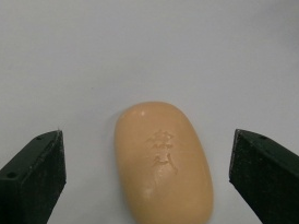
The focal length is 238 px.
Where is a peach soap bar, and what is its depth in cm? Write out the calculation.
Location: (164, 166)
Edge pixels: (119, 179), (205, 158)
Apparent span = sqrt((205 - 119)^2 + (179 - 158)^2) = 89 px
Physical span: about 5.5 cm
Depth = focal length * physical span / apparent span = 238 * 5.5 / 89 = 14.7 cm
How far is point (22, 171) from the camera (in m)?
0.07
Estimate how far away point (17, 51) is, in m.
0.23
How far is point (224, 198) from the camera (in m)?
0.16
